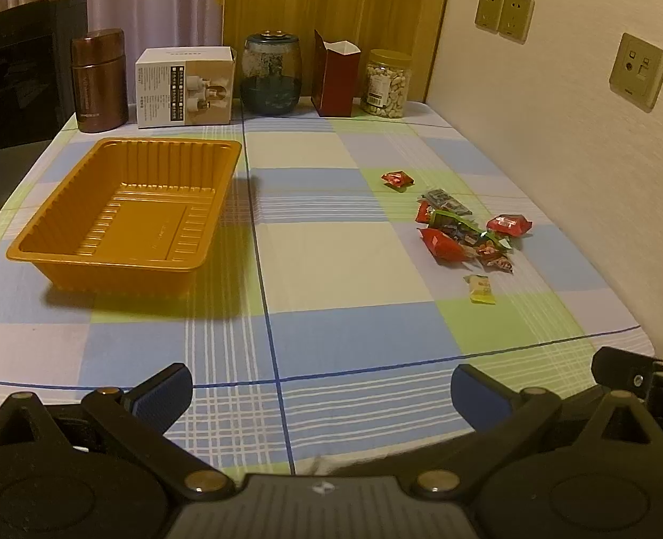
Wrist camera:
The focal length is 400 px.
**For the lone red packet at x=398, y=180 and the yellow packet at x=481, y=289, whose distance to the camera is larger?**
lone red packet

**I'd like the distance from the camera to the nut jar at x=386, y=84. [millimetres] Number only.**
773

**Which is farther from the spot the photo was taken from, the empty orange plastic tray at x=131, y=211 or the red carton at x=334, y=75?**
red carton

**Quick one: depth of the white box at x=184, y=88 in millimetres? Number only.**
640

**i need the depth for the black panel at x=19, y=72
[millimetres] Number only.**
658

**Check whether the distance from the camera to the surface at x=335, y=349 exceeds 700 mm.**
No

